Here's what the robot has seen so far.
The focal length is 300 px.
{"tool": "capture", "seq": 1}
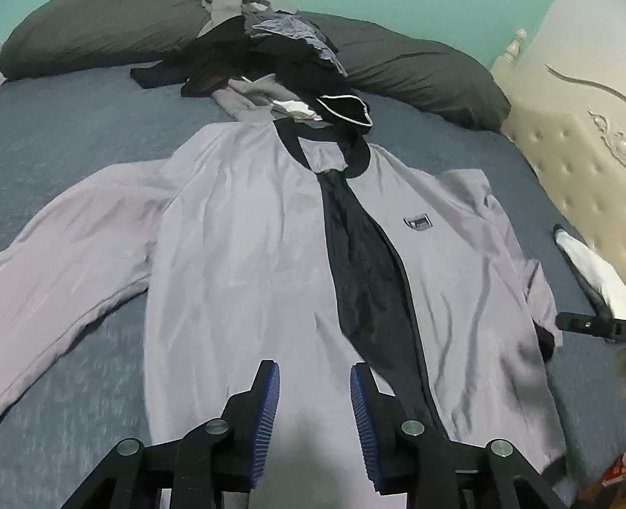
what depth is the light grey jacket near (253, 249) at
313 mm

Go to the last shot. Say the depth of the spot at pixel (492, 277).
404 mm

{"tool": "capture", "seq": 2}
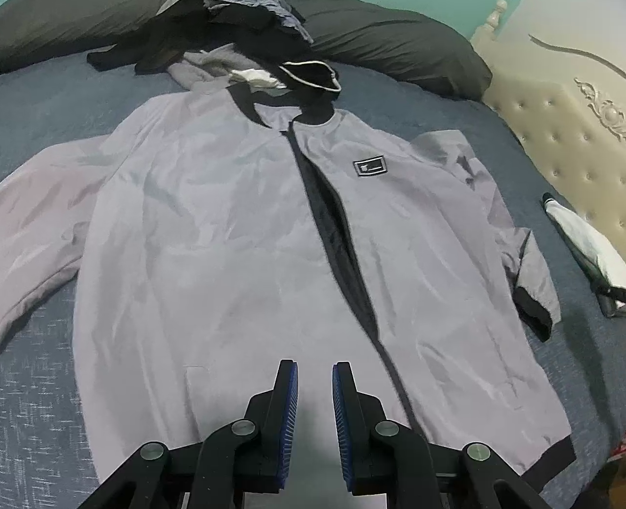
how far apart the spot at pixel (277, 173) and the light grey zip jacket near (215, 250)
131 mm

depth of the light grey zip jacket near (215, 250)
250 mm

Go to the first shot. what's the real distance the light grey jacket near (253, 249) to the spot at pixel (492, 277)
350 mm

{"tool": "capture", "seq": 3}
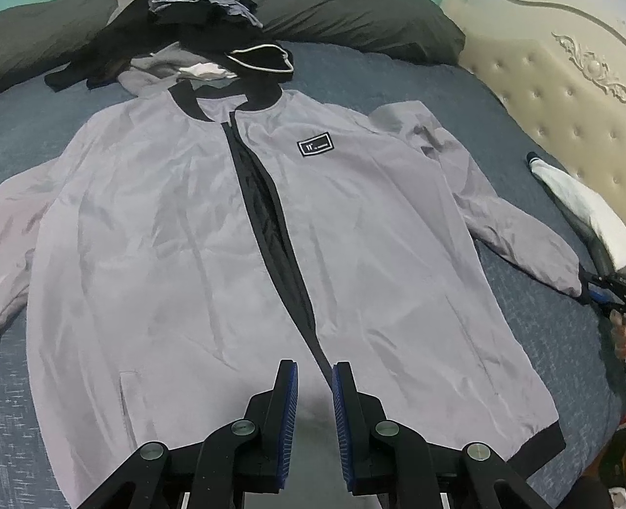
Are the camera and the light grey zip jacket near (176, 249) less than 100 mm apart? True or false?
False

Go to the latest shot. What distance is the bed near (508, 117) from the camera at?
805 mm

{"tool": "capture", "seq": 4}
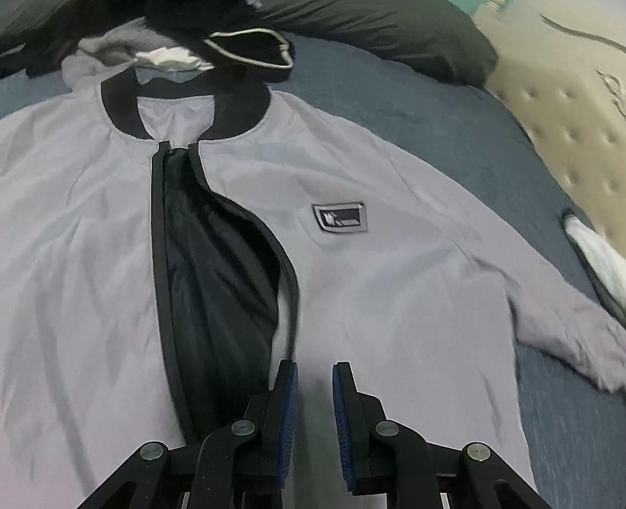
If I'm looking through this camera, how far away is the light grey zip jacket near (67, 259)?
132 mm

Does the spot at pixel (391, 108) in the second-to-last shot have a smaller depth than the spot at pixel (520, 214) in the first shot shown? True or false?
True

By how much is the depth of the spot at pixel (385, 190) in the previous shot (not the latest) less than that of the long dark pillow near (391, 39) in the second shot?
397 mm

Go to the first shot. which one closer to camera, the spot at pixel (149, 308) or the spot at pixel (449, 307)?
The spot at pixel (149, 308)

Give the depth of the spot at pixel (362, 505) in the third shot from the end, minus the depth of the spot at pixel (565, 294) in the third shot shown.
-219 mm

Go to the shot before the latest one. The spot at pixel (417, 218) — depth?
347 mm

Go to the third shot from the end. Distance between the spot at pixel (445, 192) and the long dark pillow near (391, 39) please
710 mm

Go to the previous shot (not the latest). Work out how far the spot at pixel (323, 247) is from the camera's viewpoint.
299 mm

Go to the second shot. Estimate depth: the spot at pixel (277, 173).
336 mm

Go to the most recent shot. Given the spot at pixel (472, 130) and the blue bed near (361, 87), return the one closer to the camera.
The blue bed near (361, 87)

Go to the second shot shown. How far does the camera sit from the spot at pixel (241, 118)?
395 mm

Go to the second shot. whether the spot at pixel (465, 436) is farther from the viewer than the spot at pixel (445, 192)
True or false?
False

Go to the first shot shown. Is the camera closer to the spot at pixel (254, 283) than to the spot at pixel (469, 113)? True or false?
True

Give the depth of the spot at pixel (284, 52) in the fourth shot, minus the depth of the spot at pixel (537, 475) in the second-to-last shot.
189 mm

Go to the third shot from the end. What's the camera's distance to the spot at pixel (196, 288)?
224 mm

